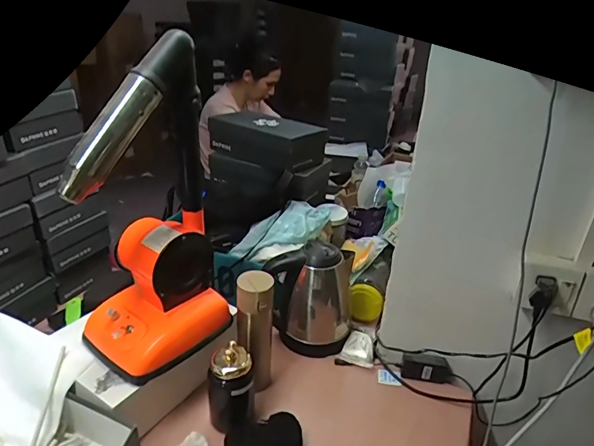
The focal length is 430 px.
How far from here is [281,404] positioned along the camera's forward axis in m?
0.802

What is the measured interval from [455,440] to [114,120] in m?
0.791

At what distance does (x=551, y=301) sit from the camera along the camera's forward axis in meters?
0.677

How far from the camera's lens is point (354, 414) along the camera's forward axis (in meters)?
0.815

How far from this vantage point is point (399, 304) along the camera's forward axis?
830 mm

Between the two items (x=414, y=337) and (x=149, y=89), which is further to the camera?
(x=414, y=337)

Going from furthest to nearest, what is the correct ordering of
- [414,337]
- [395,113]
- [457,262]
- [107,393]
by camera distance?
[395,113], [457,262], [414,337], [107,393]

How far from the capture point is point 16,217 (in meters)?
0.835

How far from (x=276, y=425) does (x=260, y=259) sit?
0.357 metres

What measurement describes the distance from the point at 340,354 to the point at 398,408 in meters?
0.154

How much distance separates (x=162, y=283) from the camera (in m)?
0.696

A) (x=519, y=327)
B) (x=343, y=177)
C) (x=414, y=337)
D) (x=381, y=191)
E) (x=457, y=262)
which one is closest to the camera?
(x=519, y=327)

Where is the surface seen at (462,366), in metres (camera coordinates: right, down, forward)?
(0.311, 0.269, 0.804)

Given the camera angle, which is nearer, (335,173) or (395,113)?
(335,173)

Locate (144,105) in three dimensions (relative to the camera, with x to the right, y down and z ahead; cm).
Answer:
(-20.6, -15.9, 57.6)

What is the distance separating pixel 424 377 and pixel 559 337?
263 mm

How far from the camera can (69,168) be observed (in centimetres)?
54.8

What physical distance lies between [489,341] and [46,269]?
931 mm

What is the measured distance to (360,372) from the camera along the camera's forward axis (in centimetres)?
87.1

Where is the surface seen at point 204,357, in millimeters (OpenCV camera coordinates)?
(-178, 258, 819)

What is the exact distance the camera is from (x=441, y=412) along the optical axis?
0.814 m

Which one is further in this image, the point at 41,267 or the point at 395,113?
the point at 395,113

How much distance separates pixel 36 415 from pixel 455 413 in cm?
72.4
